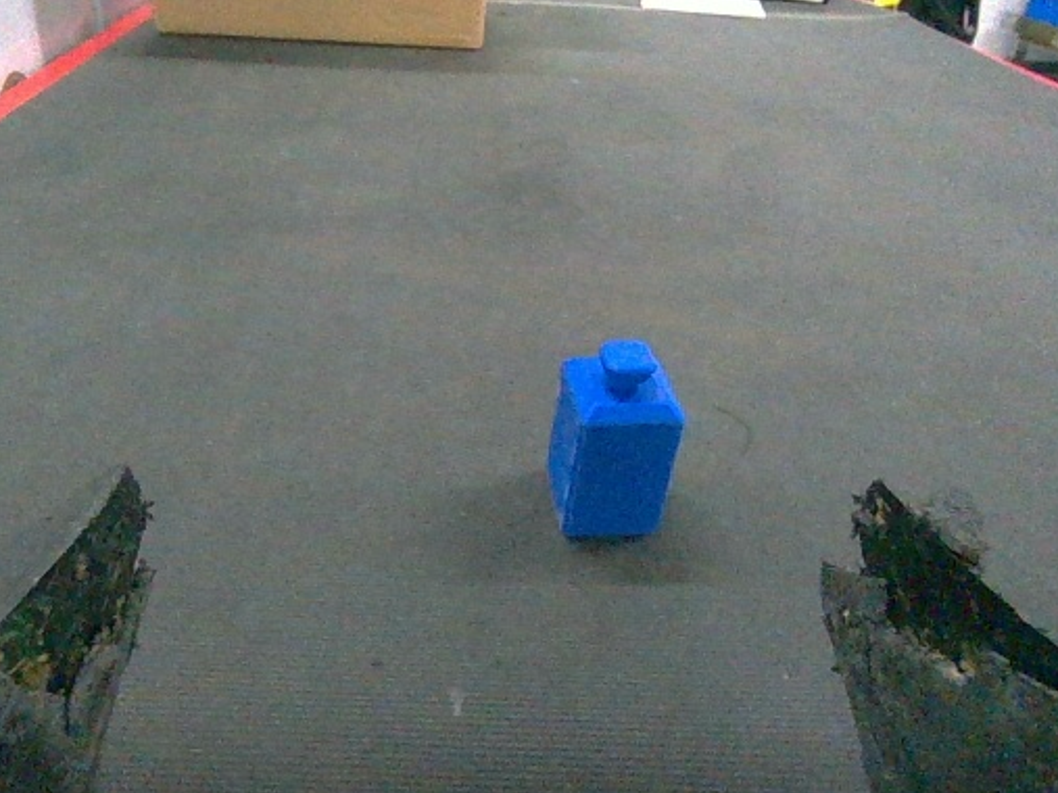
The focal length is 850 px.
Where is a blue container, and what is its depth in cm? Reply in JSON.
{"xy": [618, 422], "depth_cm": 35.6}
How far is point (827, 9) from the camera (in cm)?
155.3
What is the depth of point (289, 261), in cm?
61.8
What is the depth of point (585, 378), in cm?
37.6
